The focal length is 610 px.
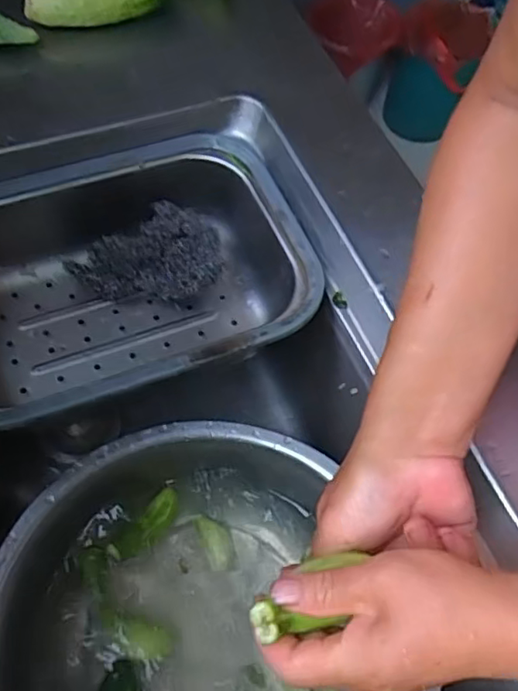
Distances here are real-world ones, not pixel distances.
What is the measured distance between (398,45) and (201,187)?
4.256ft

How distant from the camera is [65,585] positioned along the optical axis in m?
0.501

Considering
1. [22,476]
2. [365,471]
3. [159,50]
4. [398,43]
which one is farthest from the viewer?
[398,43]

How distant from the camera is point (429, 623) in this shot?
27.3cm

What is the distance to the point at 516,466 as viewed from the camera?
416 mm

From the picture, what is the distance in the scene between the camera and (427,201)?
0.371 m

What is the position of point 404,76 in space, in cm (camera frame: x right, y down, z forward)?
(38.4, -71.4, 169.1)

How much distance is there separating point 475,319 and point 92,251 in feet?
1.141

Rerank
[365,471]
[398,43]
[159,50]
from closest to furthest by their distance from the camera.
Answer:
1. [365,471]
2. [159,50]
3. [398,43]

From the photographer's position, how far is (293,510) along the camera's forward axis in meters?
0.557

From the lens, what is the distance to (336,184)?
1.763ft

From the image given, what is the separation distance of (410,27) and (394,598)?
1686mm

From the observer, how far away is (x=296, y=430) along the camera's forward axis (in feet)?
2.125

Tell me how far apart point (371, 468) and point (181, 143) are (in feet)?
1.211

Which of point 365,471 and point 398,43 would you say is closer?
point 365,471

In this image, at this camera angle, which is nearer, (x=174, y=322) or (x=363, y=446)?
(x=363, y=446)

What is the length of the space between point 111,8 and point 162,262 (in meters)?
0.250

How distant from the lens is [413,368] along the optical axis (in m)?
0.349

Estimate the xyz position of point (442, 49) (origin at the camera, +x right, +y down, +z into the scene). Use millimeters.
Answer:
(496, -803, 1739)

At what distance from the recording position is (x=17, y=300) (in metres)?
0.569

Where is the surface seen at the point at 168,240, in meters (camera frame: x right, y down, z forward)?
(-0.086, -0.099, 0.571)

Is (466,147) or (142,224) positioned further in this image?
(142,224)

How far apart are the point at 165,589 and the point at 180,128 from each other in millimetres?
414
